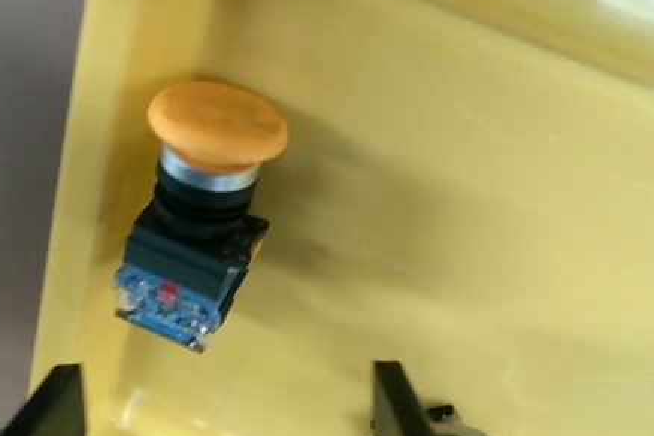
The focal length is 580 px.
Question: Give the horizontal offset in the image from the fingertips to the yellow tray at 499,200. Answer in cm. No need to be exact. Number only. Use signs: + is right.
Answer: +8

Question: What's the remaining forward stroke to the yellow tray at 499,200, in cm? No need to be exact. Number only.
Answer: 1

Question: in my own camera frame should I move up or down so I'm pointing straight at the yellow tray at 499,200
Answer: up

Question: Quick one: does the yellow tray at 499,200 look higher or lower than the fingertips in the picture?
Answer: higher

